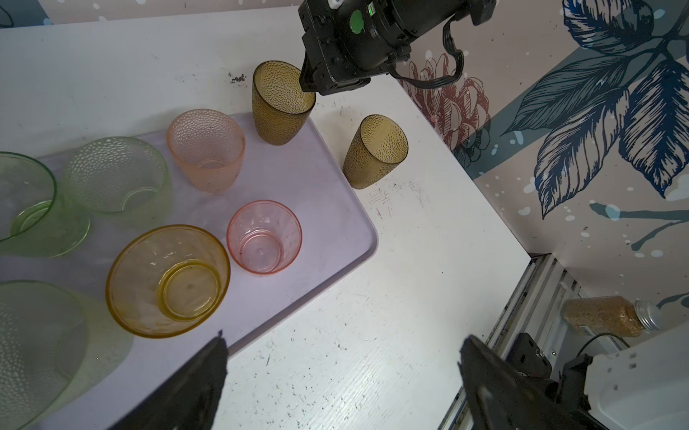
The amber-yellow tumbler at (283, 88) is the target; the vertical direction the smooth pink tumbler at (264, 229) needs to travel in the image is up.
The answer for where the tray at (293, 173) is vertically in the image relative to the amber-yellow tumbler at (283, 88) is down.
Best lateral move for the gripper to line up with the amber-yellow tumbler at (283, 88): left.
